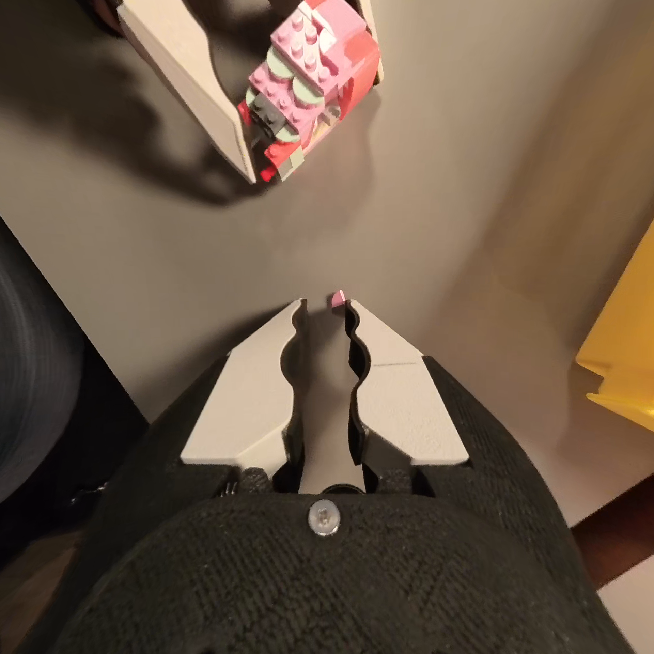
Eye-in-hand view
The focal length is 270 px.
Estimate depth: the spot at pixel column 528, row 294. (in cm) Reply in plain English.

The spot at pixel column 528, row 294 appears at a camera distance of 15.2 centimeters.

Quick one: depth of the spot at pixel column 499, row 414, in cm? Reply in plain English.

The spot at pixel column 499, row 414 lies at roughly 15.4 centimeters from the camera.

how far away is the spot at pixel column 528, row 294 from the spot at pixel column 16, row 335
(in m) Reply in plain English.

The segment joining the spot at pixel column 16, row 335 and the spot at pixel column 528, row 294 has a length of 0.348 meters.

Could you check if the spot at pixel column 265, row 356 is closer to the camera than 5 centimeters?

No

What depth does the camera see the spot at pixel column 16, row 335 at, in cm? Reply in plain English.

Measured from the camera, the spot at pixel column 16, row 335 is 20.5 centimeters away.

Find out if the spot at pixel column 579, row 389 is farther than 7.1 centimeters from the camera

Yes

